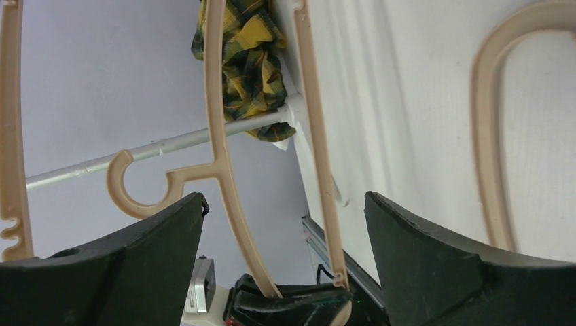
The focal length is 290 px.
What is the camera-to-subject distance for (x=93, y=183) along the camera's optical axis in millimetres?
627

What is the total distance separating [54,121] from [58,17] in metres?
0.195

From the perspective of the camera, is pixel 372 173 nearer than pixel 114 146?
Yes

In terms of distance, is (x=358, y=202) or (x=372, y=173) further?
(x=358, y=202)

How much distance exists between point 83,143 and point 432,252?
2.297 ft

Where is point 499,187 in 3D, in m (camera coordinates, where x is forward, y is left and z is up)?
(0.211, -0.154, -0.017)

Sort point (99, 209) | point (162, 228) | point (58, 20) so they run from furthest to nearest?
point (99, 209), point (58, 20), point (162, 228)

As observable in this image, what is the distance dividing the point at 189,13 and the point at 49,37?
26.0 centimetres

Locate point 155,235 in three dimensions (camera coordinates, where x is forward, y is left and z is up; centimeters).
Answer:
(9.4, 4.2, -2.3)

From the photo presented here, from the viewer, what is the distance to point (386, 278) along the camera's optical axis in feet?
0.387

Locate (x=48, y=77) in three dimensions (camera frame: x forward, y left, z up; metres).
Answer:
(0.559, 0.457, 0.167)

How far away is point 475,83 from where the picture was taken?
8.02 inches

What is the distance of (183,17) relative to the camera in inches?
23.89

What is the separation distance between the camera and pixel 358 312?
1.658ft

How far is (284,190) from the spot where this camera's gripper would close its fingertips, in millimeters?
626

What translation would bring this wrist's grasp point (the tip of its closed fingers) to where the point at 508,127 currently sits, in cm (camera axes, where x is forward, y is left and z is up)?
(4.2, -14.8, 4.1)

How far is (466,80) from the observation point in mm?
210

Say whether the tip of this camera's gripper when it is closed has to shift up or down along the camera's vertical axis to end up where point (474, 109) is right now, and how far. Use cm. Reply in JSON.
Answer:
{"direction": "up", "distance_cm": 5.6}

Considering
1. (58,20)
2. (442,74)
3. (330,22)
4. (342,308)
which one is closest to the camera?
(442,74)

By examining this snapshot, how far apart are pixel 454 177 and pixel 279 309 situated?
213 mm

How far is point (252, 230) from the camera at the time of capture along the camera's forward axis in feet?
2.531

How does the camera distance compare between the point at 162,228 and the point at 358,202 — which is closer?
the point at 162,228

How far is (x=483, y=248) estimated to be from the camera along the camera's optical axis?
8.0cm

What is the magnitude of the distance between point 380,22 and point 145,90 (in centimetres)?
51.6

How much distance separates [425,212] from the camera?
0.982 feet

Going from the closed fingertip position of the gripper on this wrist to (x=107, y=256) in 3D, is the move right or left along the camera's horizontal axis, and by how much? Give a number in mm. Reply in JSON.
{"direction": "left", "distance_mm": 42}

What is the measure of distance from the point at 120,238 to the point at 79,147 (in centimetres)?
64.1
